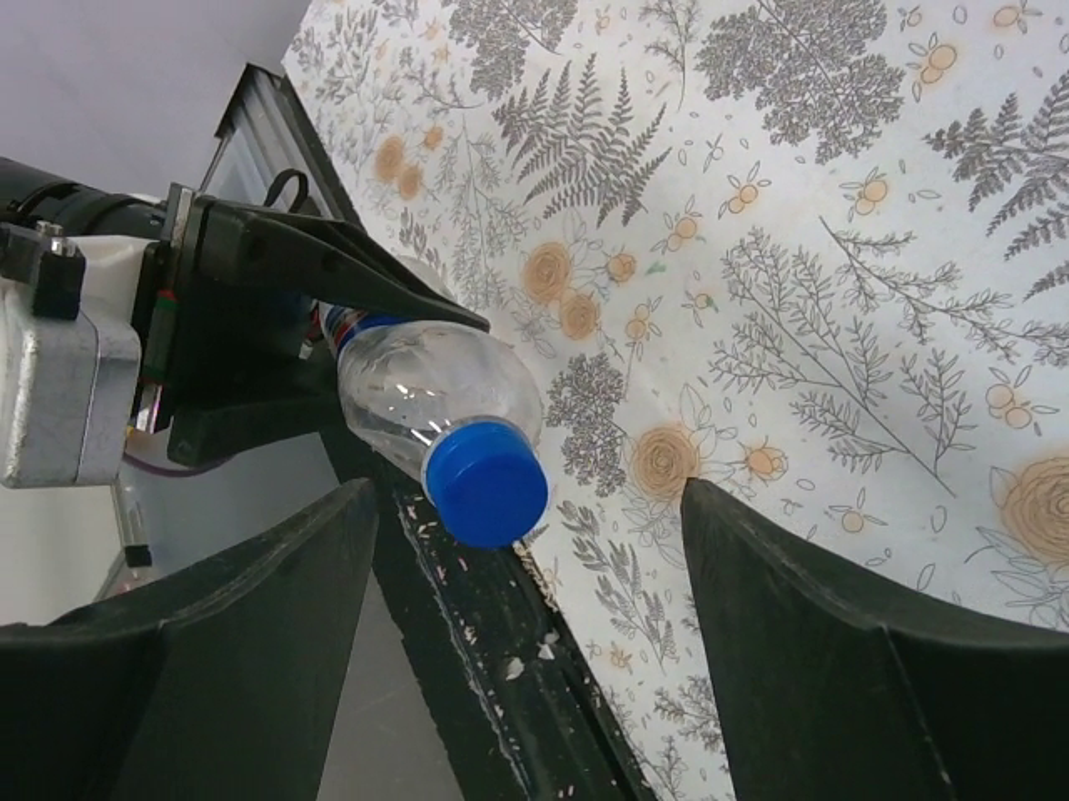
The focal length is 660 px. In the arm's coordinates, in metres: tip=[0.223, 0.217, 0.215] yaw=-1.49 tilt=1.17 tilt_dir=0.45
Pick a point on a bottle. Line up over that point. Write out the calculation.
Bottle: pixel (440, 396)
Going straight down, the gripper lands at: (815, 502)
Error right in the picture ≈ -0.045 m
Error up in the picture ≈ 0.029 m
Picture right, in the arm's axes = (cos(yaw), sin(yaw)) = (cos(-1.49), sin(-1.49)) = (0.081, -0.997)
Picture up, in the arm's axes = (-sin(yaw), cos(yaw)) = (0.997, 0.081)
Move = error right × picture right + error up × picture up = -0.045 × (0.081, -0.997) + 0.029 × (0.997, 0.081) = (0.025, 0.047) m
New position = tip + move = (0.223, 0.217) + (0.025, 0.047) = (0.248, 0.264) m
Length of the move = √(0.025² + 0.047²) = 0.053 m
Already lined up (within 0.02 m)? 0.053 ≥ 0.02, so no
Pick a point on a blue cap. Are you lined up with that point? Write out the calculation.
Blue cap: pixel (488, 488)
Going straight down, the gripper lands at: (815, 502)
Error right in the picture ≈ -0.021 m
Error up in the picture ≈ 0.002 m
Picture right, in the arm's axes = (cos(yaw), sin(yaw)) = (cos(-1.49), sin(-1.49)) = (0.081, -0.997)
Picture up, in the arm's axes = (-sin(yaw), cos(yaw)) = (0.997, 0.081)
Move = error right × picture right + error up × picture up = -0.021 × (0.081, -0.997) + 0.002 × (0.997, 0.081) = (0.000, 0.021) m
New position = tip + move = (0.223, 0.217) + (0.000, 0.021) = (0.223, 0.238) m
Length of the move = √(0.000² + 0.021²) = 0.021 m
Lined up (within 0.02 m)? 0.021 ≥ 0.02, so no
